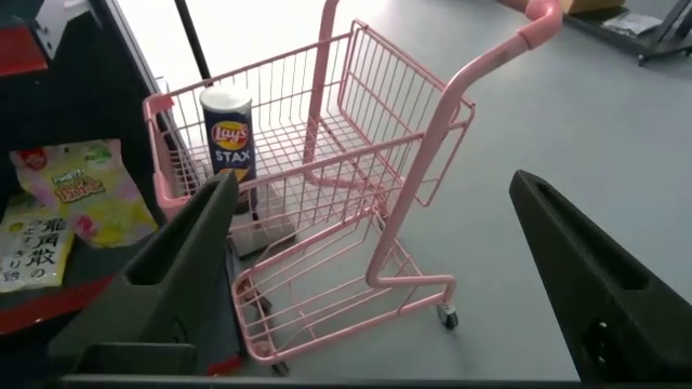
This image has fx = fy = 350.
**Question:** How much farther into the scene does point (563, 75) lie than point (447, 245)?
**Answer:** It's 88 cm farther away.

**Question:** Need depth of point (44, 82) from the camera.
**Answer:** It's about 66 cm away.

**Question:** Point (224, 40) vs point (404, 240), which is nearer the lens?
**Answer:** Pretty sure it's point (404, 240).

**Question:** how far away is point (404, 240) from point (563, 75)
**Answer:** Looks like 171 cm.

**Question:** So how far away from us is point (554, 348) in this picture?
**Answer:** About 108 cm from the camera.

